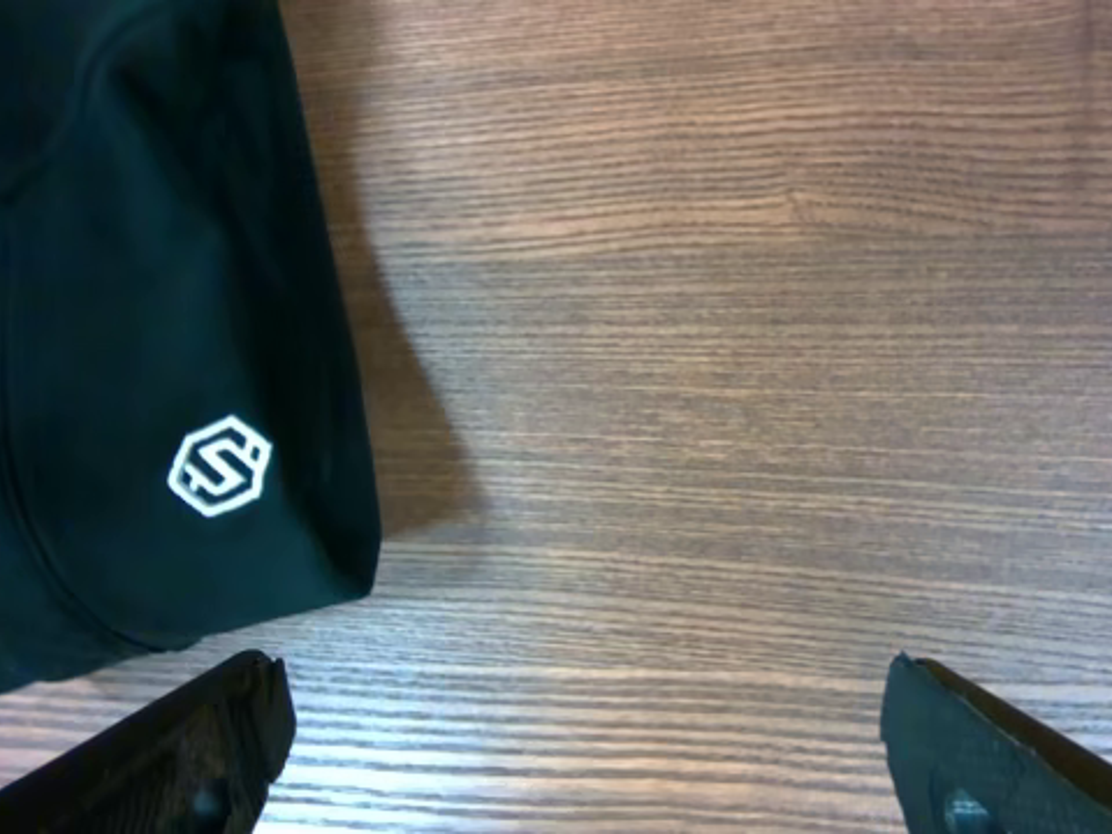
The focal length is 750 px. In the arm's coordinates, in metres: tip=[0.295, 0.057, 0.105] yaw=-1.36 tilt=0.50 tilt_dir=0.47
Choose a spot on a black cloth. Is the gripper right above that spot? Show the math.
Black cloth: pixel (116, 494)
Where the gripper would land: (645, 561)
Error right in the picture ≈ -0.131 m
Error up in the picture ≈ 0.019 m
Picture right, in the arm's axes = (cos(yaw), sin(yaw)) = (cos(-1.36), sin(-1.36)) = (0.209, -0.978)
Picture up, in the arm's axes = (-sin(yaw), cos(yaw)) = (0.978, 0.209)
Move = error right × picture right + error up × picture up = -0.131 × (0.209, -0.978) + 0.019 × (0.978, 0.209) = (-0.009, 0.132) m
Target = tip + move = (0.295, 0.057) + (-0.009, 0.132) = (0.286, 0.189) m
Length of the move = √((-0.009)² + 0.132²) = 0.132 m
Lined up (within 0.02 m)? 0.132 ≥ 0.02, so no
